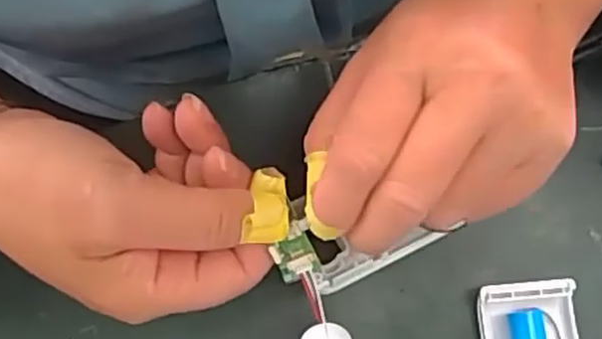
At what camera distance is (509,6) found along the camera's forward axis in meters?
0.244

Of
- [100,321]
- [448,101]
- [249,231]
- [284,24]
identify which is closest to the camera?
[448,101]

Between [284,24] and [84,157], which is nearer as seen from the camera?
[84,157]

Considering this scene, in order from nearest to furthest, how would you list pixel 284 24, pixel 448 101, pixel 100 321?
pixel 448 101 < pixel 100 321 < pixel 284 24

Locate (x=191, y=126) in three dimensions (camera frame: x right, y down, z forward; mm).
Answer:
(-40, -16, 258)

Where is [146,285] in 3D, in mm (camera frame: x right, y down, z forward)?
(-52, 39, 233)

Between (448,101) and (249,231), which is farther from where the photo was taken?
(249,231)

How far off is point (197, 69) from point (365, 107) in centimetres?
18.6

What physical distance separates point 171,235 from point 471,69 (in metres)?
0.106

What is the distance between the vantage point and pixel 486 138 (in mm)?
220

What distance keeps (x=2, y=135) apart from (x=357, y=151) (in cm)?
11.4

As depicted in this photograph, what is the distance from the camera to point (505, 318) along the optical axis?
0.953 ft

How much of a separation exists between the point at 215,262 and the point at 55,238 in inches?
2.24

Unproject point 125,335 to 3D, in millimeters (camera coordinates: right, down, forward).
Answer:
(-73, 69, 288)

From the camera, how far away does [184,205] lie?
22.5 centimetres

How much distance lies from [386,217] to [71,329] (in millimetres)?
147

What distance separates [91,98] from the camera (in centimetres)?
45.2

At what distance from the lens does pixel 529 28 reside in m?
0.244

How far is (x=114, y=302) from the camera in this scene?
231 mm

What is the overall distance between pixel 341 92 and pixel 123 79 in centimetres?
19.1

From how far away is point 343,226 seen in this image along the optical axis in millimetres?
231

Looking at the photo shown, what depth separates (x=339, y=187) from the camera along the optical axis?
224mm

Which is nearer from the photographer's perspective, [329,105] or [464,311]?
[329,105]
